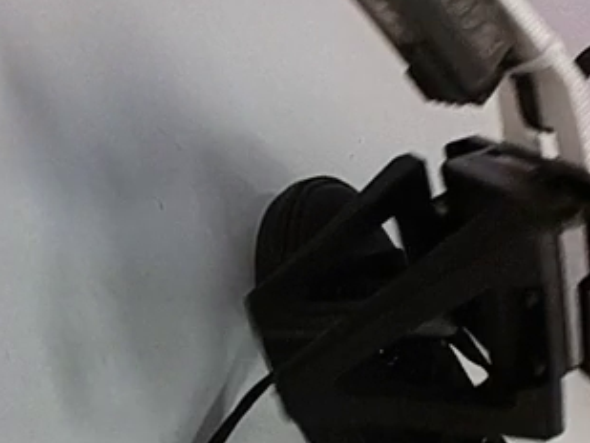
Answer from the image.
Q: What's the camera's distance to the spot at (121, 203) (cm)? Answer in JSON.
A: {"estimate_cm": 29.2}
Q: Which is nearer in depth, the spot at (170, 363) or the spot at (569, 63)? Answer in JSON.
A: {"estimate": "spot at (569, 63)"}
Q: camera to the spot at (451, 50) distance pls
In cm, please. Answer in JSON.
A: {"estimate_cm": 16.2}
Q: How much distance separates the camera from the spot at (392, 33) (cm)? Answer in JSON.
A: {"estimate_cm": 18.0}
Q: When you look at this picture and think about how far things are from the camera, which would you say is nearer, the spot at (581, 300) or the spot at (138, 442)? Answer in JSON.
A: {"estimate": "spot at (581, 300)"}
